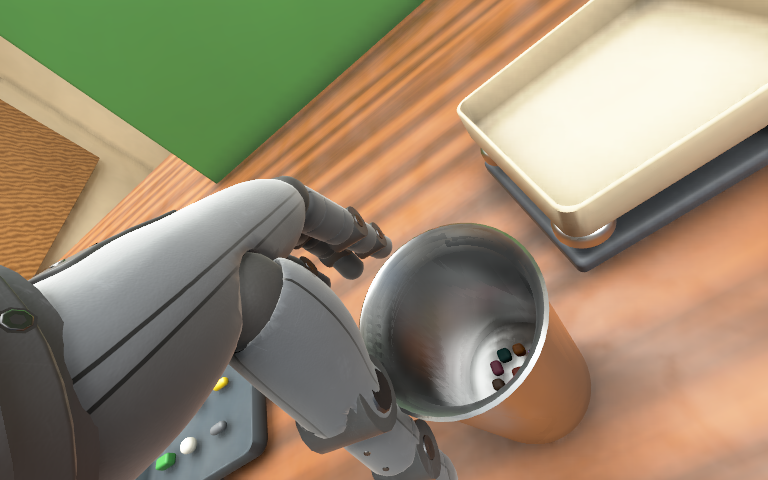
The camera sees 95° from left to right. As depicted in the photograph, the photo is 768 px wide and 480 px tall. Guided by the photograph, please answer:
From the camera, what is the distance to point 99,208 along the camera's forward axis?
2.862 metres

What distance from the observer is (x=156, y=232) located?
7.5 centimetres

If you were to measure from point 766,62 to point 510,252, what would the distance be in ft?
0.596

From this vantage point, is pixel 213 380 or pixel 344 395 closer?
pixel 213 380

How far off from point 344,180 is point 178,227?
33.1 centimetres

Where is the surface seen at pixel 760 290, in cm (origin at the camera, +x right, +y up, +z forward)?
(17.3, -2.3, 16.3)

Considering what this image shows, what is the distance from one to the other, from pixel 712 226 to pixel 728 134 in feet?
0.167

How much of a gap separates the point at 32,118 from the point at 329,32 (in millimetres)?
3517

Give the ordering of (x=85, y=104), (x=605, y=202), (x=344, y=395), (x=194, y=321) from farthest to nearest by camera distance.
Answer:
(x=85, y=104)
(x=605, y=202)
(x=344, y=395)
(x=194, y=321)

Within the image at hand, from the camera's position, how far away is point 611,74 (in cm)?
22.7

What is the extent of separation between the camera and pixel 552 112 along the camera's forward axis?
0.239 meters

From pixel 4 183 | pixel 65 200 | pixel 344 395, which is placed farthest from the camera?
pixel 65 200

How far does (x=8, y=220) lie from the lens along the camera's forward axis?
2.170 meters

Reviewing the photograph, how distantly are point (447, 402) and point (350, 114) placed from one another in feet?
1.321

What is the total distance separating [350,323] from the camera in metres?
0.097

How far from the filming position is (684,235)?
190mm

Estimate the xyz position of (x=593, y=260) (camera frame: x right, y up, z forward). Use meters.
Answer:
(0.120, -0.012, 0.203)

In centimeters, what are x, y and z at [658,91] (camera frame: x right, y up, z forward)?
(15.7, 8.5, 20.3)

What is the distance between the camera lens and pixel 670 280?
0.184m

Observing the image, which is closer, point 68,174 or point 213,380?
point 213,380

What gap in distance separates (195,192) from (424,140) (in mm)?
500

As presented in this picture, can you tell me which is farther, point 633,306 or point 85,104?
point 85,104

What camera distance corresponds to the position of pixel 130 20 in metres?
0.445
